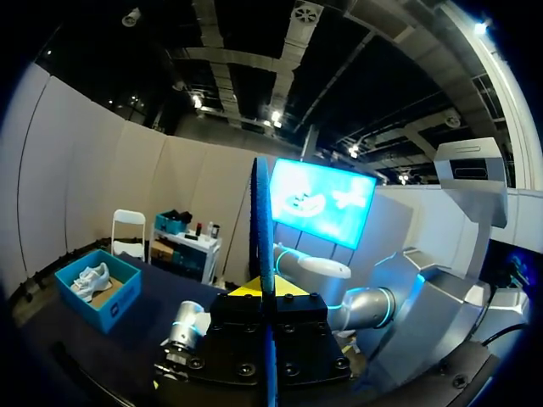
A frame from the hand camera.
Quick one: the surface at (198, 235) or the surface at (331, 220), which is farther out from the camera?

surface at (198, 235)

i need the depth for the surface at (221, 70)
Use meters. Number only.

3.74

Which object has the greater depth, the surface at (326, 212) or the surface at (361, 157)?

surface at (361, 157)

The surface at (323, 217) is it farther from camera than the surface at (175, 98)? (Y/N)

N

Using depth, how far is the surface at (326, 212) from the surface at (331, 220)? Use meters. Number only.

0.08

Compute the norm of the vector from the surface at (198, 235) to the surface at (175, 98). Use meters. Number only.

6.30

